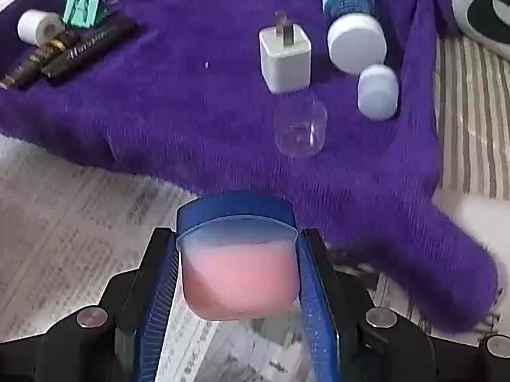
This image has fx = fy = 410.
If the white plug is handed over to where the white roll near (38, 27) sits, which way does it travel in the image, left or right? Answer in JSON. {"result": "left"}
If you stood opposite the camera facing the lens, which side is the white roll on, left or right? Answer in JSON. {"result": "right"}
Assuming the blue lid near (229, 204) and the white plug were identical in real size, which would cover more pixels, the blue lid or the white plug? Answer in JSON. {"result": "the blue lid"}
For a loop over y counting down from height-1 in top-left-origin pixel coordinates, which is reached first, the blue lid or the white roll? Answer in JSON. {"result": "the blue lid"}
